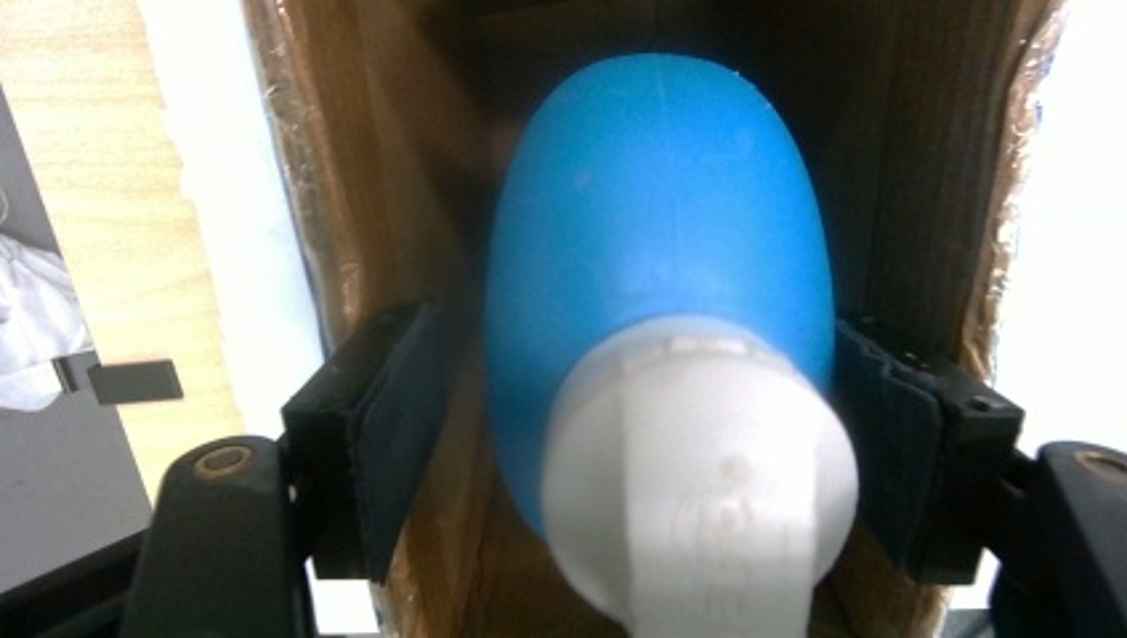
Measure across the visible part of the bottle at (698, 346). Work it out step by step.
Physical span ≈ 4.7 cm
Edge pixels: (487, 375), (832, 329)
Apparent span = sqrt((832 - 487)^2 + (375 - 329)^2) = 348 px
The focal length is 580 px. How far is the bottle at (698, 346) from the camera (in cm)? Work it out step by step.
Distance = focal length * physical span / apparent span = 580 * 4.7 / 348 = 7.8 cm
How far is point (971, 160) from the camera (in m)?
0.080
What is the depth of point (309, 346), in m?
0.269
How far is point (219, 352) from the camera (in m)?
0.288
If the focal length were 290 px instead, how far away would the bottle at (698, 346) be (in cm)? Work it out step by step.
Distance = focal length * physical span / apparent span = 290 * 4.7 / 348 = 3.9 cm
